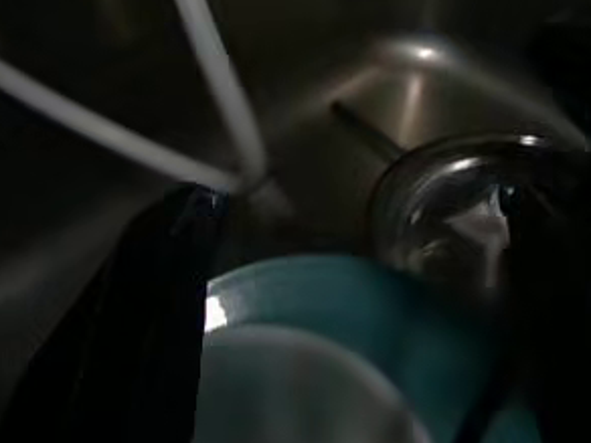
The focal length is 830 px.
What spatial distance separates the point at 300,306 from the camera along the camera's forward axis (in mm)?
382

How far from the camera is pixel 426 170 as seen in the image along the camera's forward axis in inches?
19.73

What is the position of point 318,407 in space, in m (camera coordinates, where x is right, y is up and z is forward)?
(0.010, -0.076, 0.352)

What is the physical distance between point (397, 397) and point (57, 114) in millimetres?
173

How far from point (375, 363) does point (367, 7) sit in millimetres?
276

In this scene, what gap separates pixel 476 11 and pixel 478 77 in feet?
0.158

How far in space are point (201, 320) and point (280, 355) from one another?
278 mm

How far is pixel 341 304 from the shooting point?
0.377 meters

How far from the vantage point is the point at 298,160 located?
53.7cm

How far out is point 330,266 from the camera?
1.250ft

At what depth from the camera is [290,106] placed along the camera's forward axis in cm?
54.3

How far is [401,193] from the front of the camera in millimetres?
496

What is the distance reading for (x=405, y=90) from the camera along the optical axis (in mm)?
569

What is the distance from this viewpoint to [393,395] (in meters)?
0.342

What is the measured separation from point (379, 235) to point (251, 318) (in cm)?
12.9

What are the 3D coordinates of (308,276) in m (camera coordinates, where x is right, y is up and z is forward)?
(0.006, -0.024, 0.382)

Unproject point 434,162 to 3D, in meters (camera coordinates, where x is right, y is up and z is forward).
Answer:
(0.084, 0.036, 0.503)
